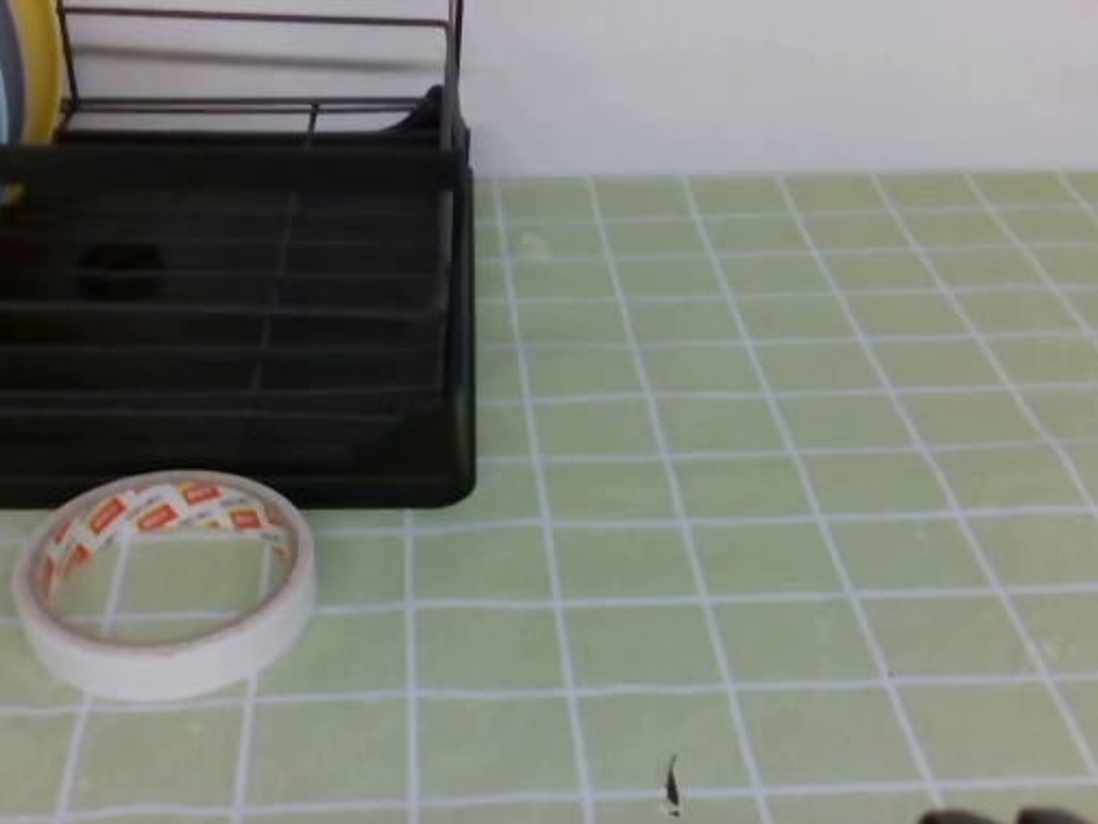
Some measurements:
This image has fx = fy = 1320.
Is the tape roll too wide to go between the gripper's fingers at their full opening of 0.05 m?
Yes
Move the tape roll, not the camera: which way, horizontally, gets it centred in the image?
Right
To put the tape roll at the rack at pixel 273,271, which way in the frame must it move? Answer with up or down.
Up
